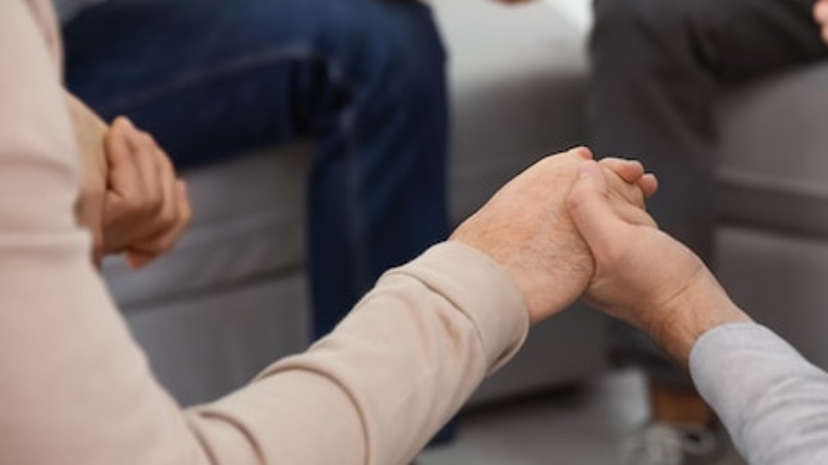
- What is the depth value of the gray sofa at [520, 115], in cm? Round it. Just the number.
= 232
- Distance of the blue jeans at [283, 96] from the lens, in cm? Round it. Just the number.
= 255
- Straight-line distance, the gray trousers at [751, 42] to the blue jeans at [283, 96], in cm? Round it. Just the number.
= 53
